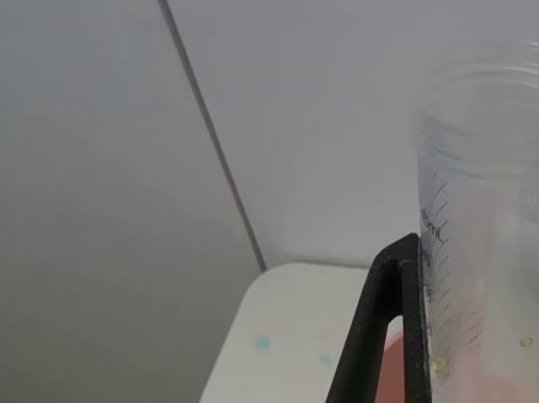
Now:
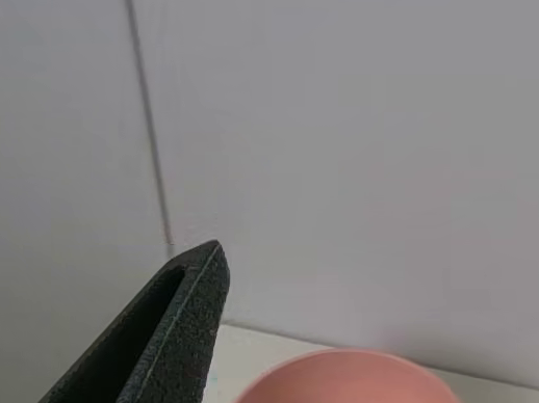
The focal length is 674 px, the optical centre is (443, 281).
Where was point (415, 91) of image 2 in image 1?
out of view
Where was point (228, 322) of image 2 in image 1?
[318, 263]
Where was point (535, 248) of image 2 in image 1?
out of view
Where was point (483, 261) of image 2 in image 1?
out of view
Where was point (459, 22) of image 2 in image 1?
out of view
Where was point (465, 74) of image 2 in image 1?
out of view
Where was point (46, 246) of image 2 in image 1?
[79, 195]
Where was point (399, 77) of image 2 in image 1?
out of view
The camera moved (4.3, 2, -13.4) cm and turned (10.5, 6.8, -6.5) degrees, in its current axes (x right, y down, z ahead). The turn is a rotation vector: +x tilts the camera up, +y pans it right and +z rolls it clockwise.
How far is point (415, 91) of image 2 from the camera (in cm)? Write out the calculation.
Match in image 1: out of view, so can't triangulate
Estimated depth ~ 38.4 cm
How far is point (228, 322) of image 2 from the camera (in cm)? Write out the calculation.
Match in image 1: (318, 263)
Lens distortion: small
Without the rotation = (318, 263) rotated by (-10.5, -6.8, 6.5) degrees = (227, 369)
Parallax in y = 369 - 322 = 47 px
Pixels from centre = 369 - 281 = 88 px
Depth = (focal length * move down - pixels from centre * move ahead) / parallax = (674 * 2 - 88 * (-13.4)) / 47 = (1348 - (-1179.2)) / 47 = 2527.2 / 47 = 53.8 cm
